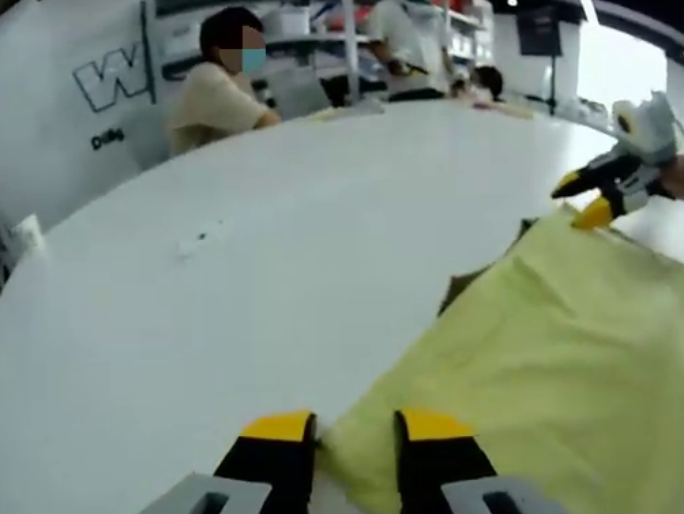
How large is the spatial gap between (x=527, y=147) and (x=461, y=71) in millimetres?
1100

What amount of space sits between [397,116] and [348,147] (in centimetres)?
40.5

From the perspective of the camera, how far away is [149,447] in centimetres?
10.7

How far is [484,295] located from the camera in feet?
0.570

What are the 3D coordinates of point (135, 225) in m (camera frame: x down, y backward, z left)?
(-0.055, -0.352, 0.308)

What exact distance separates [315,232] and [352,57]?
2.468 meters

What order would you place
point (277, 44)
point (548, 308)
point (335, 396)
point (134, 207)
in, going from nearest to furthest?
point (335, 396)
point (548, 308)
point (134, 207)
point (277, 44)

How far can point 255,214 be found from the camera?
30.9cm

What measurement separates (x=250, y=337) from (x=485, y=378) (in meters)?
0.138

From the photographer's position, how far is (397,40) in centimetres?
126.3

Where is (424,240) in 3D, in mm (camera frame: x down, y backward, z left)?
(-14, -238, -69)

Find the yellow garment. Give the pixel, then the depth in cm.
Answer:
(552, 366), 12.1 cm

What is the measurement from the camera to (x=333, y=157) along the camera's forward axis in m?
0.460

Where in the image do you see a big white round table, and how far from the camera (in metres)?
[211,297], 0.204 metres

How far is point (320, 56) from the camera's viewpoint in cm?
247.3

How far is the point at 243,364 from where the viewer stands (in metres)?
0.153

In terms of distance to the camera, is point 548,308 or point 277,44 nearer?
point 548,308

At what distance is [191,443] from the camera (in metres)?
0.112

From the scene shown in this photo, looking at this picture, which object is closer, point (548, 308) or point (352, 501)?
point (352, 501)
